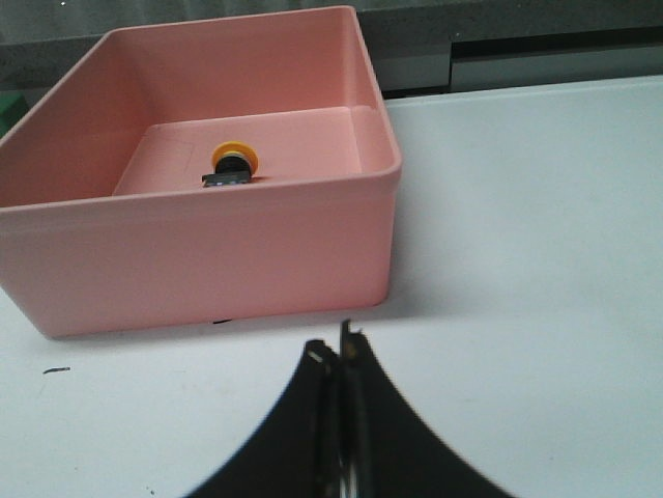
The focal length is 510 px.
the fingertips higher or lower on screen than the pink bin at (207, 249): Lower
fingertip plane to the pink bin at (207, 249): 0.157 m
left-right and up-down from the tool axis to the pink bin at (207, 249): Left: 0.069 m; down: 0.032 m
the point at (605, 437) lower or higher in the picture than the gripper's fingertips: Lower
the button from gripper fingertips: 0.312 m
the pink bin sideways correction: Left: 0.069 m
